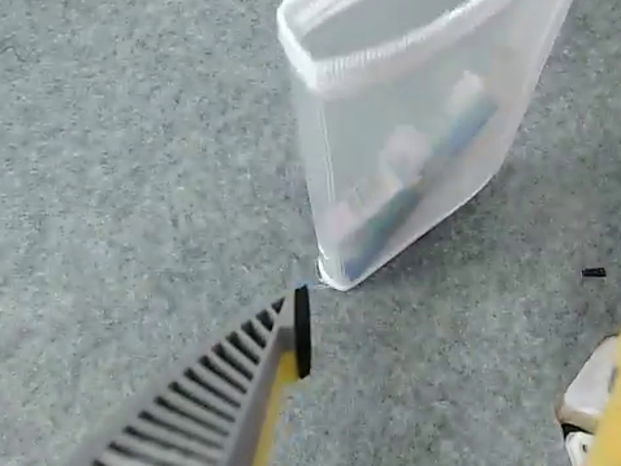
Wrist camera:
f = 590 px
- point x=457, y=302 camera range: 14.0 in
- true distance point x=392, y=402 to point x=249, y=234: 5.2 in
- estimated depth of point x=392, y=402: 13.2 in
